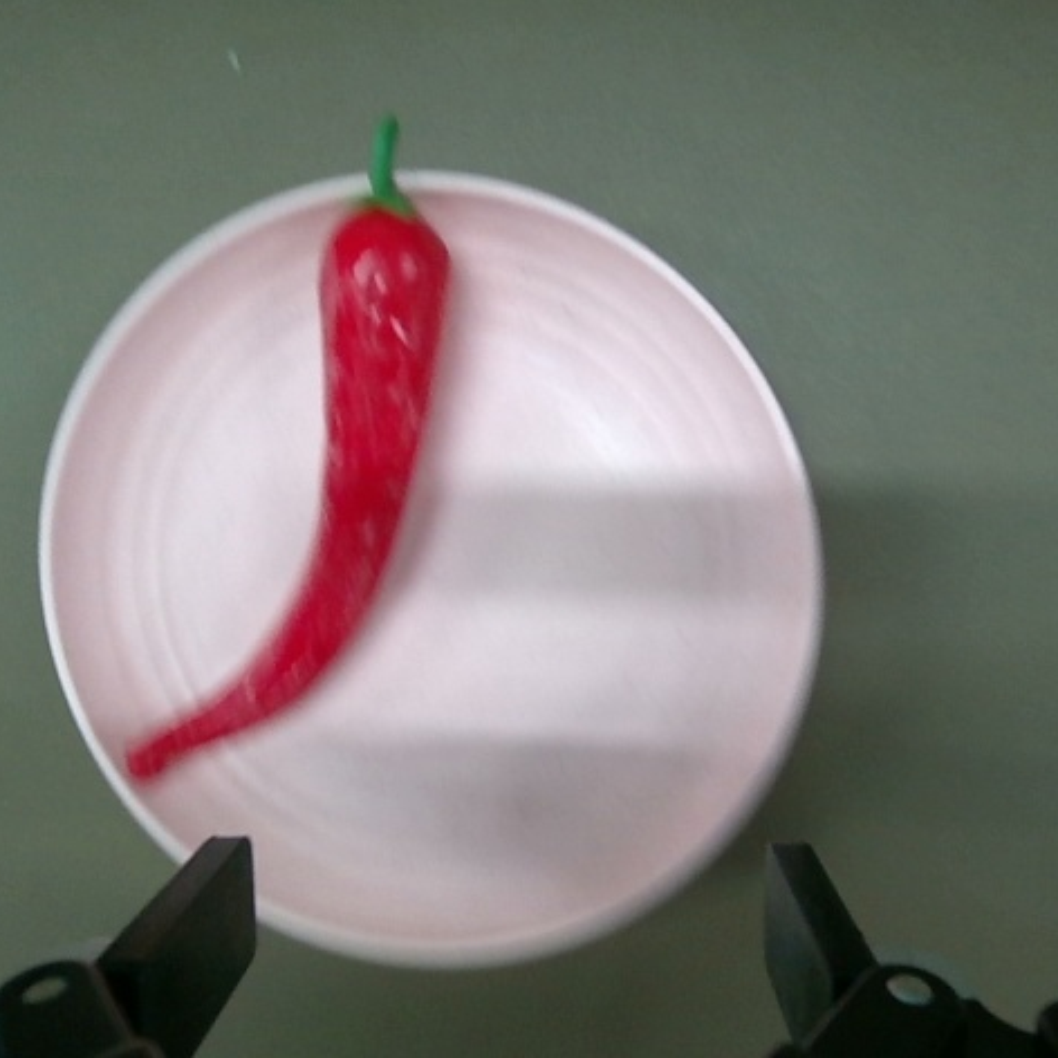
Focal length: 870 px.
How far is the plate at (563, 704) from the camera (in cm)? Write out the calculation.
Physical span ≈ 19.3 cm
Opposite edges: (41, 569), (819, 569)
Apparent span = 819 - 41 = 778 px
Depth = focal length × physical span / apparent span = 870 × 19.3 / 778 = 21.6 cm
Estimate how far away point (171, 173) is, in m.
0.234
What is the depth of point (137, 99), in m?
0.233
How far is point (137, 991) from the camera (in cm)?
11.2
